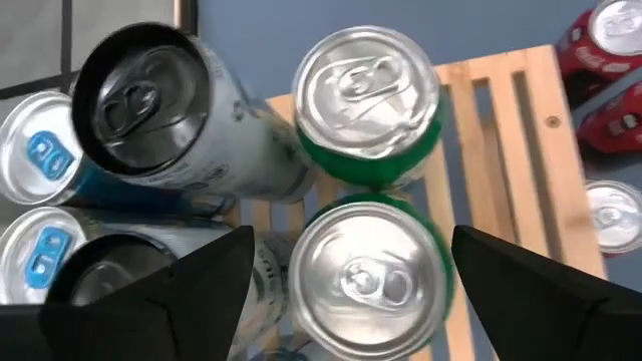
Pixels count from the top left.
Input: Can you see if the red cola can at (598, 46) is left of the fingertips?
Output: Nope.
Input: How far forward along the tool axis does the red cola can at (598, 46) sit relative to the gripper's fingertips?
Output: 18.8 cm.
